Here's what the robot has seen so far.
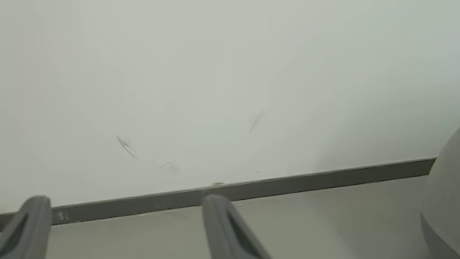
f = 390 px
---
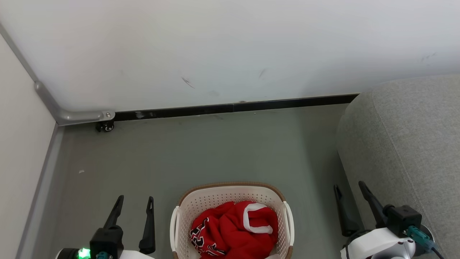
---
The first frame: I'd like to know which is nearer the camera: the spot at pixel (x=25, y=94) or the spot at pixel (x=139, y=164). spot at pixel (x=25, y=94)
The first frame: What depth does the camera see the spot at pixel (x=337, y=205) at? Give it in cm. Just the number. 94.8
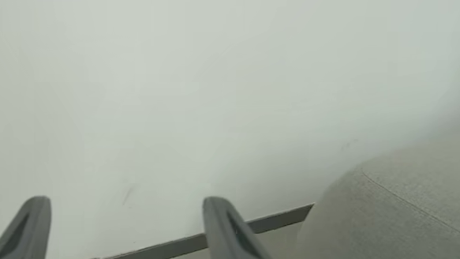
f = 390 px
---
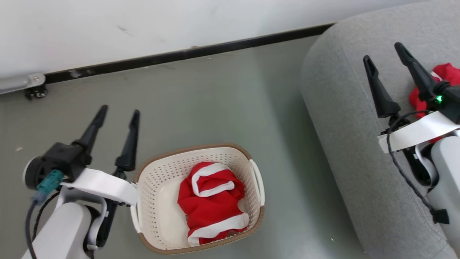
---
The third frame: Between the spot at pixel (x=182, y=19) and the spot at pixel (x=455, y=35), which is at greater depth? spot at pixel (x=455, y=35)
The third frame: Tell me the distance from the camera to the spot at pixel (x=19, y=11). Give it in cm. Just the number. 48.6
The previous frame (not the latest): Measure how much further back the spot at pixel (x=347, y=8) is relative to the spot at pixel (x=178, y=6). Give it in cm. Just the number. 21.0
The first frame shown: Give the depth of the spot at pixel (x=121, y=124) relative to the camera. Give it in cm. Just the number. 75.2
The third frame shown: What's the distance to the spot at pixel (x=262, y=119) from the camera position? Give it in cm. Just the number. 83.2
